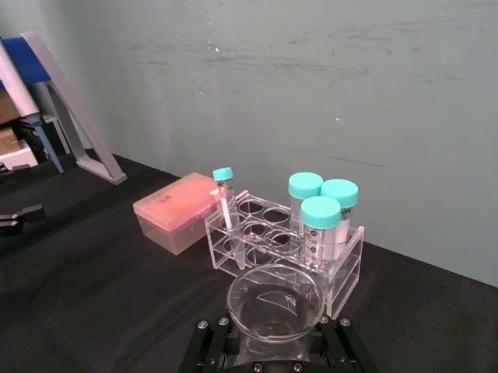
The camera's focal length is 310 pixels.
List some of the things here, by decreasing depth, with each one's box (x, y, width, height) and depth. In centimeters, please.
- white box: [0, 140, 38, 29]; 150.5 cm
- pipette stand: [0, 32, 127, 153]; 48.2 cm
- pink plastic box: [133, 173, 84, 82]; 38.6 cm
- clear tube rack: [205, 190, 160, 129]; 34.0 cm

